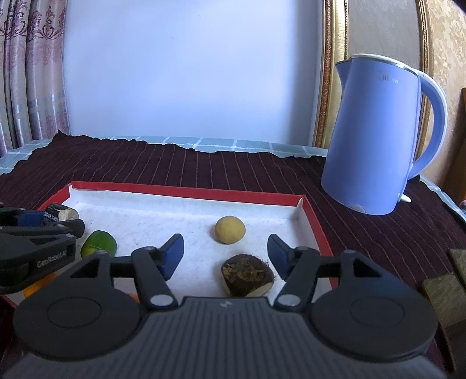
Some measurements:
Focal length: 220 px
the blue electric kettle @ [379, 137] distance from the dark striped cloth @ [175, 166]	34.4 centimetres
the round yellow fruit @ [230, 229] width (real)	3.3 centimetres
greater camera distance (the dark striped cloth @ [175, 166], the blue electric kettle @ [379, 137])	The dark striped cloth
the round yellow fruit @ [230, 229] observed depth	21.1 centimetres
